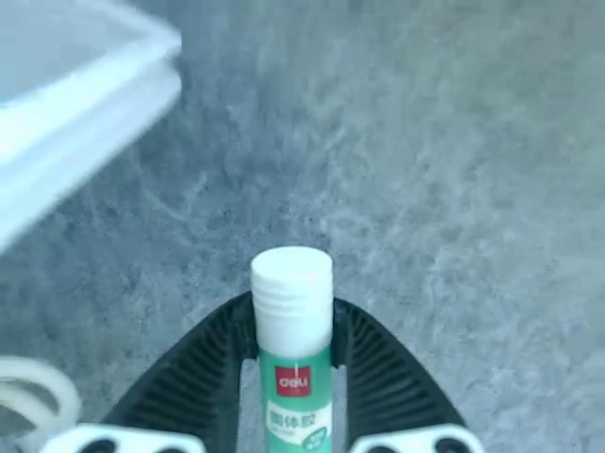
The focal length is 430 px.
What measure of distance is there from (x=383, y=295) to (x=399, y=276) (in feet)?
0.034

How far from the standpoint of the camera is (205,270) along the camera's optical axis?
0.582ft

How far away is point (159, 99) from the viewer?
0.552 ft

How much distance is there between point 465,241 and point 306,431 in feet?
0.329

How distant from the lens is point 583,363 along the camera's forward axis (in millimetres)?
176

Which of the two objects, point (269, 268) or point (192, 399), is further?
point (269, 268)

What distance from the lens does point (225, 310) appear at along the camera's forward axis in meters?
0.117

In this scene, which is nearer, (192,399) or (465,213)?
(192,399)

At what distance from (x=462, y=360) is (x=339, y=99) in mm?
119

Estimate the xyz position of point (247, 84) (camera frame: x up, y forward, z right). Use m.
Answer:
(0.058, 0.174, -0.028)

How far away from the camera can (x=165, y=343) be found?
0.178 meters

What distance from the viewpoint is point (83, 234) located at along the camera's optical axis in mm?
177

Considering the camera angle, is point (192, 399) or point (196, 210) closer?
point (192, 399)

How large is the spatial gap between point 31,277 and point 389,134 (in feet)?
0.525

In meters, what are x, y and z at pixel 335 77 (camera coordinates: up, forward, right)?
(0.061, 0.174, 0.008)

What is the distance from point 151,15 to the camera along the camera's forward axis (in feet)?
0.567

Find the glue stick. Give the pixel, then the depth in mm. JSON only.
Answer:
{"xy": [290, 282], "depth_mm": 109}

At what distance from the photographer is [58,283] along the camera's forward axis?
0.178 metres
